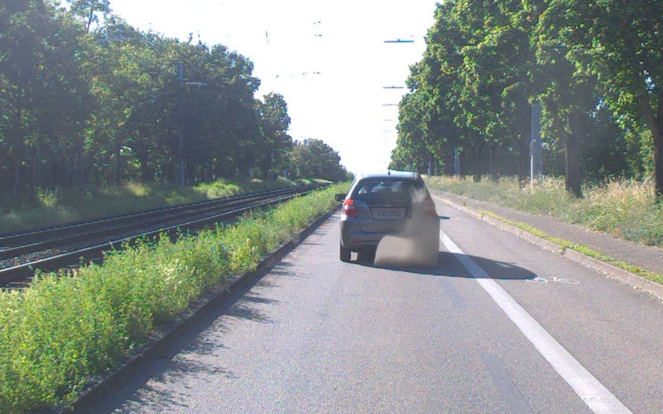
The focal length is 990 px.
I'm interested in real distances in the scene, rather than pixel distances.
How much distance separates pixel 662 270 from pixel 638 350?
19.3 feet

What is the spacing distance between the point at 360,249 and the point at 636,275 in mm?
4430

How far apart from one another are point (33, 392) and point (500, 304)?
6.90m

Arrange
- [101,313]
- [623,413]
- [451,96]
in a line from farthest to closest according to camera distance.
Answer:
[451,96] > [101,313] > [623,413]

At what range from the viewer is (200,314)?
33.0 feet

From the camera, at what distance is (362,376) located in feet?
25.1

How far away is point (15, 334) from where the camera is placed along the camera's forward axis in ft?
23.9

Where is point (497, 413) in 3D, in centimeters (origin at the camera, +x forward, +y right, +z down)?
(647, 108, 128)

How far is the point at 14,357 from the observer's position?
6325 mm

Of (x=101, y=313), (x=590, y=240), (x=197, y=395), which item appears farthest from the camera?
(x=590, y=240)

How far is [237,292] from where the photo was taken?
12.5m

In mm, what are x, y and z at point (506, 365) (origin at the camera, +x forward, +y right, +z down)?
(8035, 1421, 1230)

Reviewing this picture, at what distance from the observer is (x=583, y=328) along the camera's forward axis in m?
9.99

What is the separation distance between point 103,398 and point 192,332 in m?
3.05

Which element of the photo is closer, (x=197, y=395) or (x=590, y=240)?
(x=197, y=395)

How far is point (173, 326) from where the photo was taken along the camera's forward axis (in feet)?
30.4

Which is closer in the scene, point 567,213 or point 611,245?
point 611,245

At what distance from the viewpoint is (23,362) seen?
20.0 feet

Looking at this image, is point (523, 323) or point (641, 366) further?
point (523, 323)

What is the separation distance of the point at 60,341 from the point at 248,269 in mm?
7581

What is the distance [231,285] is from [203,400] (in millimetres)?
5540

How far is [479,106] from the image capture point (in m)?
47.9

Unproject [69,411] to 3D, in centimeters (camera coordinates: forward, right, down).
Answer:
(596, -152, 113)
